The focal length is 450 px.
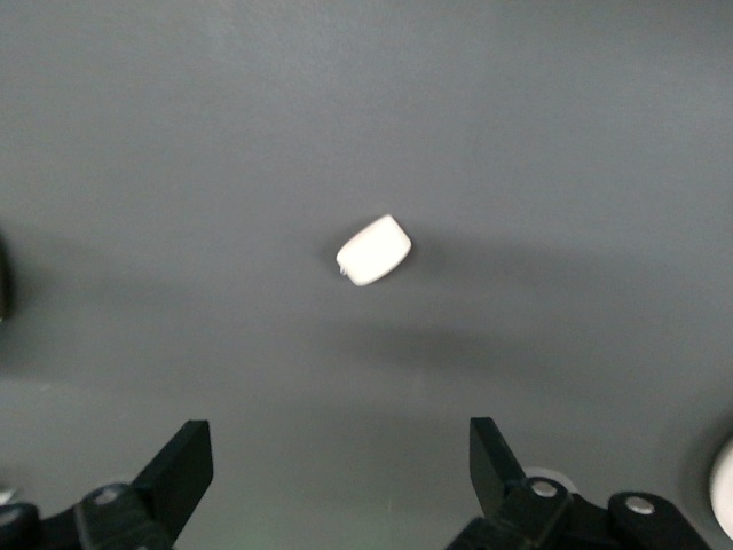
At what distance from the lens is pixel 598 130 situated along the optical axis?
0.371 metres

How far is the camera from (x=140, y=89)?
36.3cm

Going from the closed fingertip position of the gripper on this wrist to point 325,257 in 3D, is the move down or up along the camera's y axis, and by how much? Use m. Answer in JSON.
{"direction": "up", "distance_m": 0.083}

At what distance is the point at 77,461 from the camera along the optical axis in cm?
48.9

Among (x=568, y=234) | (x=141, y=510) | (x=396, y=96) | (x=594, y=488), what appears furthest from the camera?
(x=594, y=488)

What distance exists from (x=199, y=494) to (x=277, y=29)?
33.8 centimetres

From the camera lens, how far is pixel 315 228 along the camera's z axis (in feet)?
1.315

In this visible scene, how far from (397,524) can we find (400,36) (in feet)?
1.662

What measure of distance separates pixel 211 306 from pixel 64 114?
0.203 meters

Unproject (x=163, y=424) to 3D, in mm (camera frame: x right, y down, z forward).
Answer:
(-221, 155, 472)

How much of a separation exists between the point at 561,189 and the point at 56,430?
22.35 inches

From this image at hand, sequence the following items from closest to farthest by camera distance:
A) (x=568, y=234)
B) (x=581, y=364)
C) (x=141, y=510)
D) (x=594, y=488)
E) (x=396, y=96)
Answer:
(x=141, y=510) < (x=396, y=96) < (x=568, y=234) < (x=581, y=364) < (x=594, y=488)

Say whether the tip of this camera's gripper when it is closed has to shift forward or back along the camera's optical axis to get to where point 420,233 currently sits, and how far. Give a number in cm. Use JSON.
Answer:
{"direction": "forward", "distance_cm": 23.7}

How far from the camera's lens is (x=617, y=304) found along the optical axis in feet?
1.386

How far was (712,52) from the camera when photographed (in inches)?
13.82

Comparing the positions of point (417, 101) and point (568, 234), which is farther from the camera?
point (568, 234)

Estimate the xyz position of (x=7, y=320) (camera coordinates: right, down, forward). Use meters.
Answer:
(-0.356, 0.040, 0.432)

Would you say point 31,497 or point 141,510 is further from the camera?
point 31,497

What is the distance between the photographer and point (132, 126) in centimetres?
37.2

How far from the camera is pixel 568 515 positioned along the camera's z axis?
3.86 inches

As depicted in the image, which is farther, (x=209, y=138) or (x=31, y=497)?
(x=31, y=497)

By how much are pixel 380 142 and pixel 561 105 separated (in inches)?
6.00

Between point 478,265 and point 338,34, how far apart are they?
22.8cm

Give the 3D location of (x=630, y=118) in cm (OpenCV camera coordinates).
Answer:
(21.7, -13.5, 36.7)

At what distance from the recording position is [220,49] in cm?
35.3

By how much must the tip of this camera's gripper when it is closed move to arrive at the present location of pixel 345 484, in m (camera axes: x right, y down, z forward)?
(-0.017, 0.167, 0.332)

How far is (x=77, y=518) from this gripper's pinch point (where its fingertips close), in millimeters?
86
